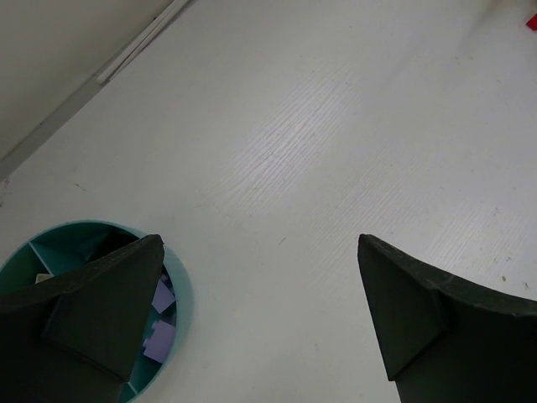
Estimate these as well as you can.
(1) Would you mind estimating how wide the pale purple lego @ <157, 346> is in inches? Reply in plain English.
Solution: Approximately 0.8 inches.
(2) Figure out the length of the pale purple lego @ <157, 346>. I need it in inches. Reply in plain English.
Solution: That's around 1.3 inches.
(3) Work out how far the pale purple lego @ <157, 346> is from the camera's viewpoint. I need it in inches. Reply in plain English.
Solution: Estimated at 11.0 inches.
